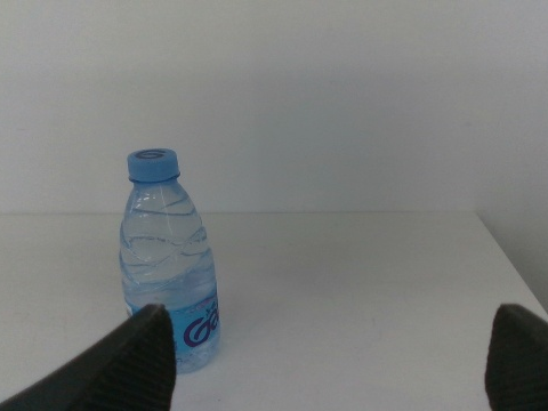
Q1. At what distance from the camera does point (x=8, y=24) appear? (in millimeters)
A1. About 573mm

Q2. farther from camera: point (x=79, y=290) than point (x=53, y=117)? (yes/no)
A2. No

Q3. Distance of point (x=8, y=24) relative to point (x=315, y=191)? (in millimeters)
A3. About 387mm

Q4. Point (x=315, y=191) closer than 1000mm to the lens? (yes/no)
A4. Yes

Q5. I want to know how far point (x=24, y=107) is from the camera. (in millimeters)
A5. About 610mm

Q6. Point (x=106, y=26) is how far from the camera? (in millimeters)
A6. About 569mm

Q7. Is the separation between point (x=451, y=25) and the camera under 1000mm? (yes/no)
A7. Yes

